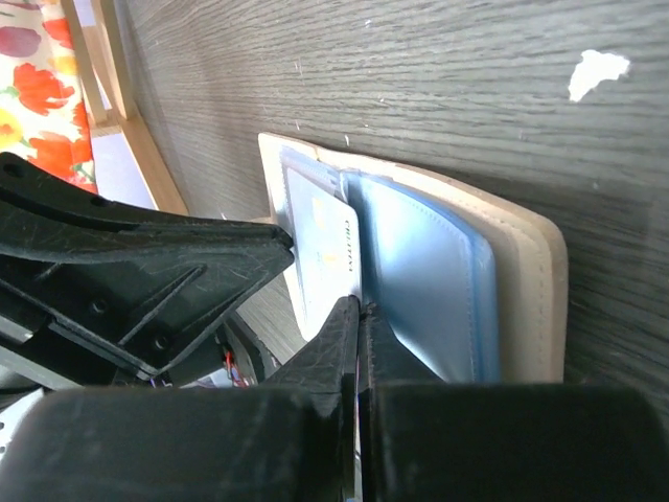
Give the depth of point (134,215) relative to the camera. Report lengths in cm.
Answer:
I'd estimate 19.5 centimeters.
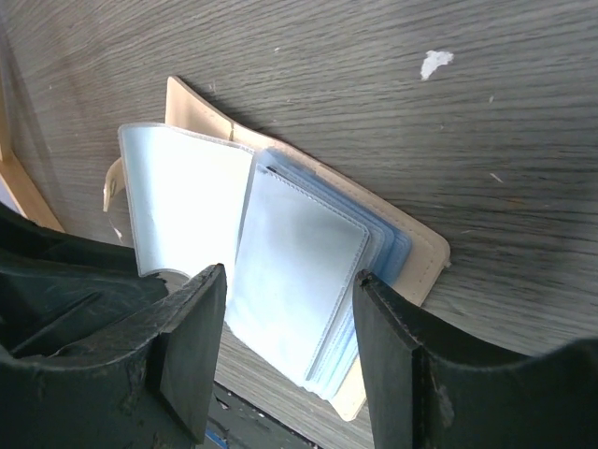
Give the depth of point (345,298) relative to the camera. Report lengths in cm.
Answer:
I'd estimate 15.4 centimeters.
